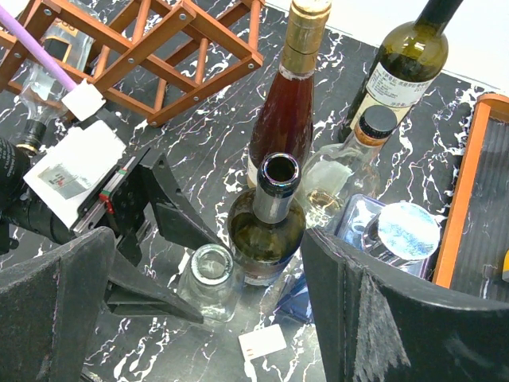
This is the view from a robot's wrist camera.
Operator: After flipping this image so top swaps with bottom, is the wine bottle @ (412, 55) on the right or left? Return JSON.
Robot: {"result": "right"}
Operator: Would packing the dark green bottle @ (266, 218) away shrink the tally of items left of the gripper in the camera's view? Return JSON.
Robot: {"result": "no"}
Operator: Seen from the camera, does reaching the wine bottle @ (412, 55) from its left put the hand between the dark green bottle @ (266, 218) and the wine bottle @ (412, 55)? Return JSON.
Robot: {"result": "yes"}
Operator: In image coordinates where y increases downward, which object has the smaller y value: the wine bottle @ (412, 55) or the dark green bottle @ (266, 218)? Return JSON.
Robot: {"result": "the wine bottle"}
